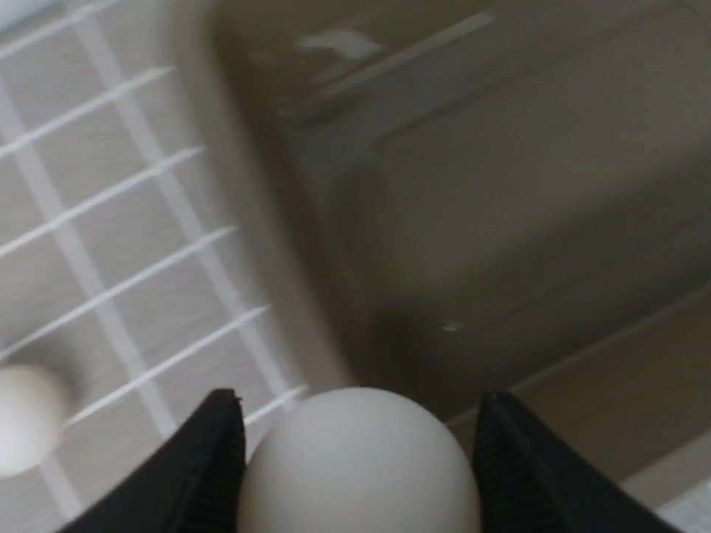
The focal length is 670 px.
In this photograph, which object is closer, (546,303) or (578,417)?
(578,417)

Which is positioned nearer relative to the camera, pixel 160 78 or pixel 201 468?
pixel 201 468

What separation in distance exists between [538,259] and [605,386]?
0.206 ft

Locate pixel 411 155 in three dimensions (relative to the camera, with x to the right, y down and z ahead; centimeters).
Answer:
(2.5, -5.0, 30.1)

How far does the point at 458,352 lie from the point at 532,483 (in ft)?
0.666

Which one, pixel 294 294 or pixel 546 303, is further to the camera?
pixel 546 303

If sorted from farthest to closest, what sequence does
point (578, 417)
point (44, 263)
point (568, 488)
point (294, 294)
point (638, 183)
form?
point (638, 183)
point (44, 263)
point (578, 417)
point (294, 294)
point (568, 488)

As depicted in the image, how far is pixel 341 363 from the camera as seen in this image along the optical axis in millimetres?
206

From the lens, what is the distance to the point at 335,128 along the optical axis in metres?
0.300

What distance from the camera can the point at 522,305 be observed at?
0.966ft

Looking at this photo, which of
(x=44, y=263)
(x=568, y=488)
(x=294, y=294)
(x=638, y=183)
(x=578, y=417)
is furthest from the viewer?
(x=638, y=183)

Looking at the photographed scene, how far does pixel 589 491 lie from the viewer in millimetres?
83

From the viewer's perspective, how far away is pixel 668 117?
31.2cm

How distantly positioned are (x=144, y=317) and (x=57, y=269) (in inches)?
1.67

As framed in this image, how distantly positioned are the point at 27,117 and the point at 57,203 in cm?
4.1

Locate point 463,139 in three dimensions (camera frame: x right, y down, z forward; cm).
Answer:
(4.9, -5.7, 30.4)

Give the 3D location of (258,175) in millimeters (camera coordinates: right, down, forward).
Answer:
(-31, -29, 213)

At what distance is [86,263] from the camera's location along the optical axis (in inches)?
11.25

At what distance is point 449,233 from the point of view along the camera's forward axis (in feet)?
0.973

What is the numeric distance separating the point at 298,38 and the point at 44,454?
0.649 ft

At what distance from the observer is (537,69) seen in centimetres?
31.2

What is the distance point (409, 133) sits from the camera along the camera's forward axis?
0.302 m

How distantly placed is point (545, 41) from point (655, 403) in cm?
17.3
